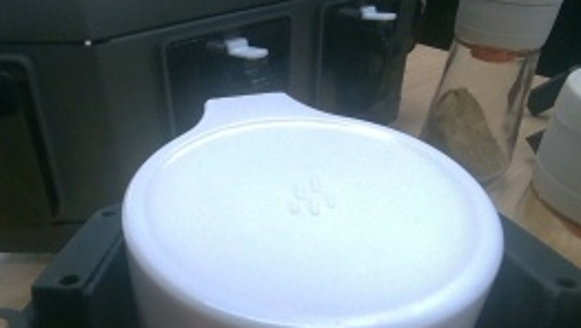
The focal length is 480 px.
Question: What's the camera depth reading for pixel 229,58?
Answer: It's roughly 24.6cm from the lens.

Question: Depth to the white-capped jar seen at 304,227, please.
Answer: 7.2cm, roughly.

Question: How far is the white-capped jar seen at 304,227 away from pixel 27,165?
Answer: Best guess: 19.7cm.

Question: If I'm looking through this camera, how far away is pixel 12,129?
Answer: About 21.3cm.

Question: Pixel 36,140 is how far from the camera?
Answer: About 21.7cm from the camera.

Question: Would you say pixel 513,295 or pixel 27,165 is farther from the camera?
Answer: Looks like pixel 27,165.

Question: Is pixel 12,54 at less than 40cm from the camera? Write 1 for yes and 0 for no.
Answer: 1

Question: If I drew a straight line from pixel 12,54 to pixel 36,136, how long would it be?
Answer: That's roughly 3.7cm.

